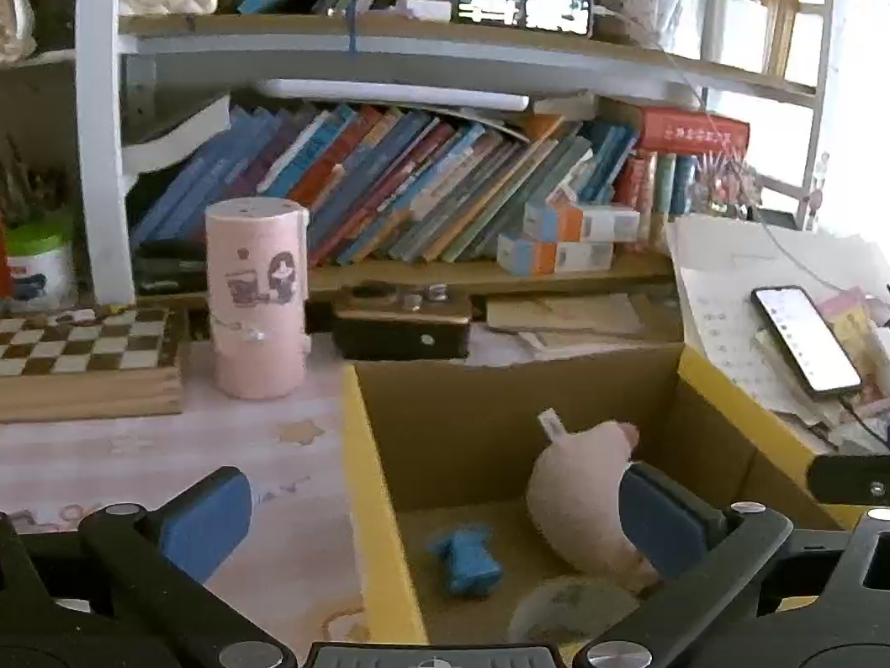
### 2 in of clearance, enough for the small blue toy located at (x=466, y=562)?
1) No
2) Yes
2) Yes

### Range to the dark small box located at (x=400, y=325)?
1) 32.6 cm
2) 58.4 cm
2) 58.4 cm

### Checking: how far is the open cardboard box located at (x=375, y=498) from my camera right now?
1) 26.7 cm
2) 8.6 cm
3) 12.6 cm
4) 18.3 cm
1) 26.7 cm

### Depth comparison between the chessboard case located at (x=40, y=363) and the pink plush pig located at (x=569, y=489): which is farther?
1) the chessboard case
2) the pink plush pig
1) the chessboard case

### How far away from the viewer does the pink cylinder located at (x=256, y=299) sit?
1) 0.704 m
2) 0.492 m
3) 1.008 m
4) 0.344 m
2) 0.492 m

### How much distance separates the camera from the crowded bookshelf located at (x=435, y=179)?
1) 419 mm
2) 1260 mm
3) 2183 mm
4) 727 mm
4) 727 mm

